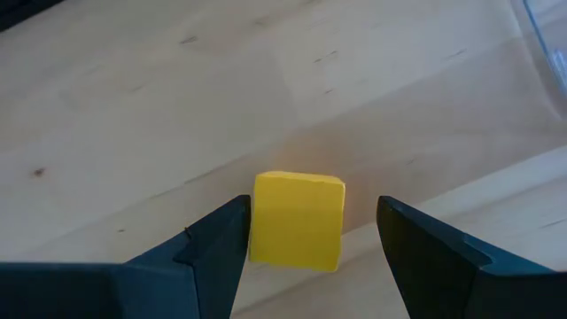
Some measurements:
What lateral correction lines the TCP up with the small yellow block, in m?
0.006 m left
